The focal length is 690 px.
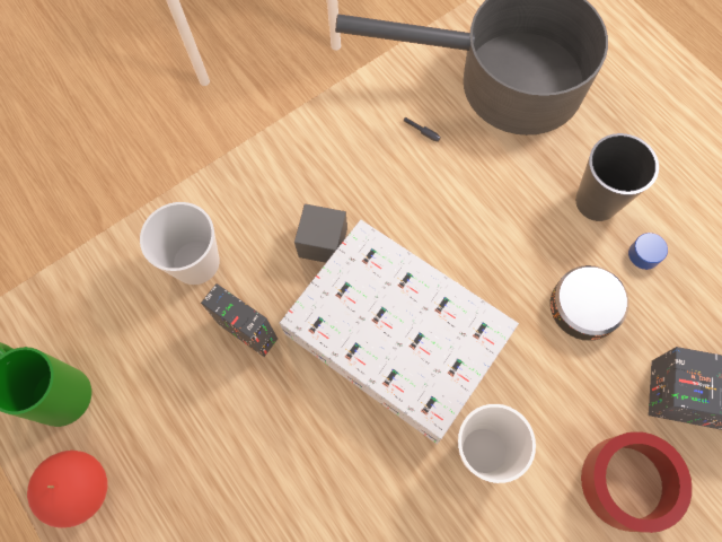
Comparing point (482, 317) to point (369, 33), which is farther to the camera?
point (369, 33)

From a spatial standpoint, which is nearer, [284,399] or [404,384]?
[404,384]

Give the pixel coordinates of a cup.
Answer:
(618,172)

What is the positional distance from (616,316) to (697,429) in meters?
0.155

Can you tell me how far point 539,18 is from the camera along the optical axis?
0.930 metres

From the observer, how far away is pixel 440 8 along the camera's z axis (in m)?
1.965

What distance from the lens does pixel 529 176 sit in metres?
0.889

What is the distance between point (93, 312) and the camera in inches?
33.08

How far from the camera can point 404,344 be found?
76.3 cm

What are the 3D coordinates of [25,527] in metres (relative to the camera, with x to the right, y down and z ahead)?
(-0.742, 0.568, 1.515)

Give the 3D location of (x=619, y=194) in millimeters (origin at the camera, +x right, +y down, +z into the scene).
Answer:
(291, -86, 771)

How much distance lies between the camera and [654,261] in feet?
2.691

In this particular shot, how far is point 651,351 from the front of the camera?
80.8 cm

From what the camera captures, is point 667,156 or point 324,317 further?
point 667,156

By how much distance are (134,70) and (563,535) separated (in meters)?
1.680

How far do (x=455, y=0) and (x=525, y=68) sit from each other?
3.768 feet

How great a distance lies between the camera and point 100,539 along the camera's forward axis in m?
0.752

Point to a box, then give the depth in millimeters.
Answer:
(239, 320), 736 millimeters

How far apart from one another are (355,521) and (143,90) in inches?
59.07

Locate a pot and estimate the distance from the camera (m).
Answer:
[516, 57], 0.947 m
